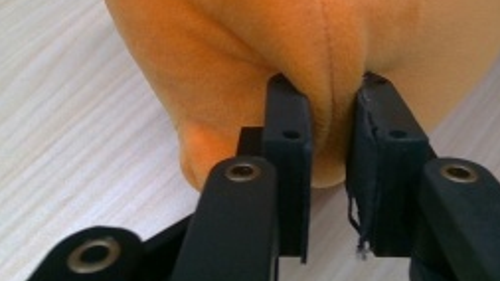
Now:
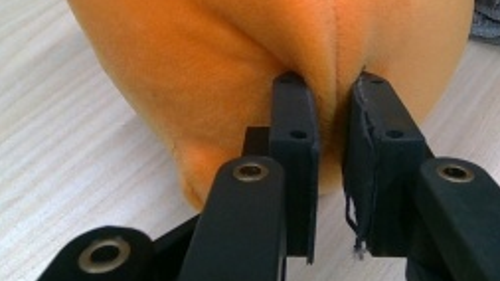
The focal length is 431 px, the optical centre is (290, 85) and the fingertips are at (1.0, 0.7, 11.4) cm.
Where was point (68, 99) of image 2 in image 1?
[113, 97]
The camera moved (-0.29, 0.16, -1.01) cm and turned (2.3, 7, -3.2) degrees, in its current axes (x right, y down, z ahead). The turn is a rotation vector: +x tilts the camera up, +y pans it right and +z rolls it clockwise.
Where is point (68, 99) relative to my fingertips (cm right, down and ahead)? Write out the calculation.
Same point in image 1: (113, 97)
Lens distortion: small
Without the rotation = (113, 97) rotated by (-2.3, -7, 3.2) degrees = (47, 104)
Disparity in x = 47 - 68 = -21 px
Pixels from centre = 47 - 290 = -243 px
Depth = (focal length · move right - pixels from centre · move ahead) / disparity = (431 · (-0.29) - (-243) · (-1.01)) / (-21) = (-124.99 - 245.43) / (-21) = -370.42 / (-21) = 17.6 cm
Right of the camera = (x - centre x) · depth / focal length = (68 - 290) · 17.6 / 431 = -9.1 cm
Down from the camera = (y - centre y) · depth / focal length = (99 - 85) · 17.6 / 431 = 0.6 cm
Offset = (right, down, depth) - fingertips = (-9.1, 0.6, 17.6) - (1.0, 0.7, 11.4) = (-10.1, -0.1, 6.2) cm
Between the fingers? no
